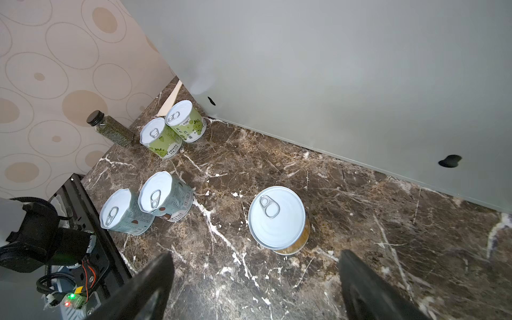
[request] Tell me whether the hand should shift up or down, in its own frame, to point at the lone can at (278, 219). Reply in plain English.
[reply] In the tool frame, the vertical direction toward the lone can at (278, 219) is down.
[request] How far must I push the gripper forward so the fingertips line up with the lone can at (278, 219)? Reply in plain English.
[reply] The forward distance from the fingertips along the gripper's axis to the lone can at (278, 219) is 10.9 centimeters.
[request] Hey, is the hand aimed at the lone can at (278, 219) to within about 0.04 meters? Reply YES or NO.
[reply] NO
